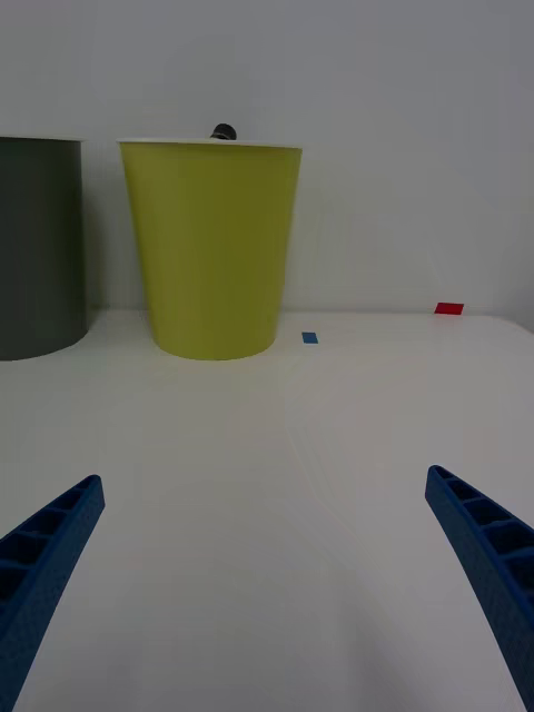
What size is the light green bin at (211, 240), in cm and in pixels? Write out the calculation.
Real span ≈ 22.7 cm
Edge pixels: (210, 140), (210, 358)
Span in pixels = 358 - 140 = 218 px
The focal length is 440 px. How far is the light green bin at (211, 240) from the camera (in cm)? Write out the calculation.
Distance = focal length · real span / span in pixels = 440 · 22.7 / 218 = 45.8 cm
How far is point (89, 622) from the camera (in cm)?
22.1
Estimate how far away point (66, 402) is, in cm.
41.0
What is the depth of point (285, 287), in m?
0.667
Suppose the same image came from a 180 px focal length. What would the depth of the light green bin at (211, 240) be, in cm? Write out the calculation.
Distance = focal length · real span / span in pixels = 180 · 22.7 / 218 = 18.7 cm
